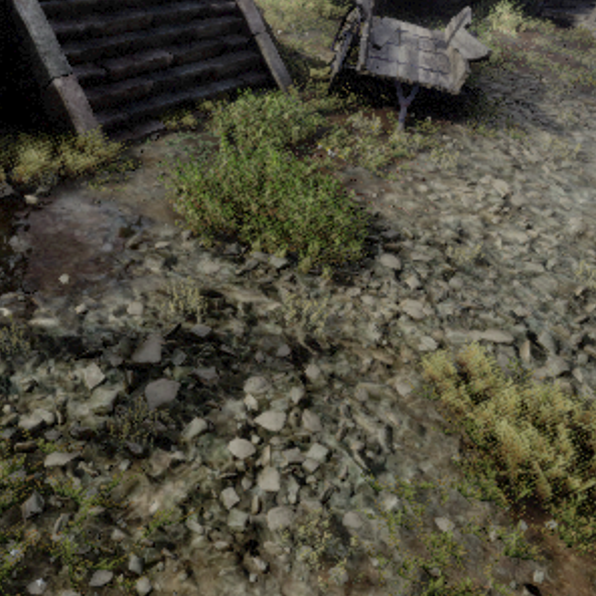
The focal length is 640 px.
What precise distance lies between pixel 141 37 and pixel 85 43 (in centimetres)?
83

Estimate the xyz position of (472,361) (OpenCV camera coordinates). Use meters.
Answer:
(1.35, 0.46, 5.36)

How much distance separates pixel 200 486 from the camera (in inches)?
167

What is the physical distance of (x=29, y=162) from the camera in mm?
6370

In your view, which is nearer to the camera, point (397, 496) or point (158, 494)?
point (158, 494)

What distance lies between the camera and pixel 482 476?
4587 millimetres

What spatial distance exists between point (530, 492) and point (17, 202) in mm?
5202

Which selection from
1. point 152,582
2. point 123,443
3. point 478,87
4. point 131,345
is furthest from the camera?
point 478,87

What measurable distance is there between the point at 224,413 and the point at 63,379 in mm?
1197

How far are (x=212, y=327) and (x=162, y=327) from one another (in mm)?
414

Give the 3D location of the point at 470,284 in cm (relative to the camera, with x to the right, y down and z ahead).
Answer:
(164, -17, 646)

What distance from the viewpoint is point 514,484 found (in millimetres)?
4666

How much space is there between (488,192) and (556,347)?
2755 mm

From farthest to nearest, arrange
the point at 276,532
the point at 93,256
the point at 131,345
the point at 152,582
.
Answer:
the point at 93,256, the point at 131,345, the point at 276,532, the point at 152,582

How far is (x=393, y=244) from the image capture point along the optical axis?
6.69 metres

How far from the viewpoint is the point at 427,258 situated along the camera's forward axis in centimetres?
663

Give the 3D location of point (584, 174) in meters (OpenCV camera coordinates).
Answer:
(3.87, -1.75, 9.01)

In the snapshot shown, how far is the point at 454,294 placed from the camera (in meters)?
6.30

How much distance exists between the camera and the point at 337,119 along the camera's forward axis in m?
9.28

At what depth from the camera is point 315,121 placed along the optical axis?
8532mm

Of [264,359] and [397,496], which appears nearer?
[397,496]

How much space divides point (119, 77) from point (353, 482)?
233 inches

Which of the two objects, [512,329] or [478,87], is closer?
[512,329]
